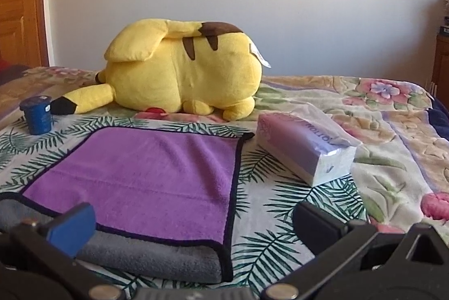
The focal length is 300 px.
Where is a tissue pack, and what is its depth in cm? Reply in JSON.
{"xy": [305, 141], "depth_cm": 40.7}
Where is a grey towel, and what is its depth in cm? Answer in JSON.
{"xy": [138, 257], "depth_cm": 26.6}
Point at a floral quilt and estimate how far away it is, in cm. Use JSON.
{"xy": [409, 174], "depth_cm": 44.0}
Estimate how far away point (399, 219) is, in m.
0.351
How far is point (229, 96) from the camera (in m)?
0.673
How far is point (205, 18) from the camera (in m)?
1.600
